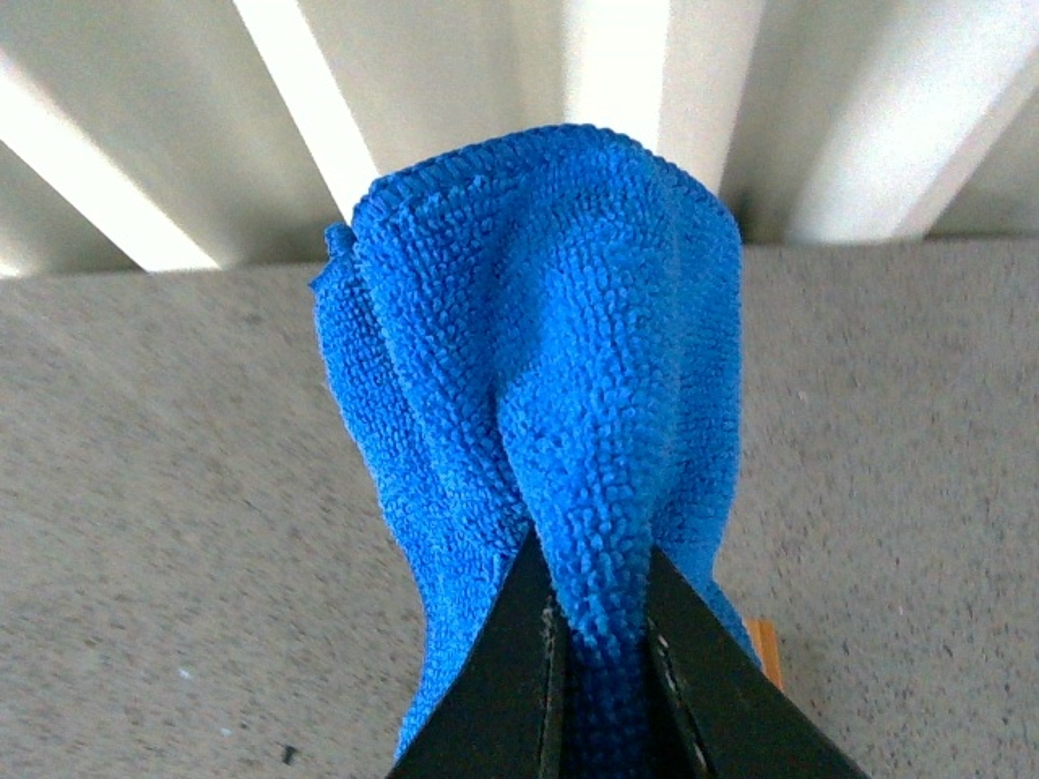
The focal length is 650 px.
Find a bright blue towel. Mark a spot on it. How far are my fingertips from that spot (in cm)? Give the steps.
Where the fingertips would meet: at (574, 536), depth ≈ 10.2 cm
Bright blue towel: at (528, 292), depth ≈ 9.2 cm
Forward = object depth - fingertip depth = 9.2 - 10.2 = -1.0 cm
Right of the fingertips ≈ -0.7 cm
Down from the fingertips ≈ -3.7 cm
Distance = sqrt(forward^2 + right^2 + down^2) = sqrt((-1.0)^2 + (-0.7)^2 + (-3.7)^2) = 3.9 cm
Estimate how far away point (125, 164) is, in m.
0.345
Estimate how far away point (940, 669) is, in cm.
28.4
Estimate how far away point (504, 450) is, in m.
0.090
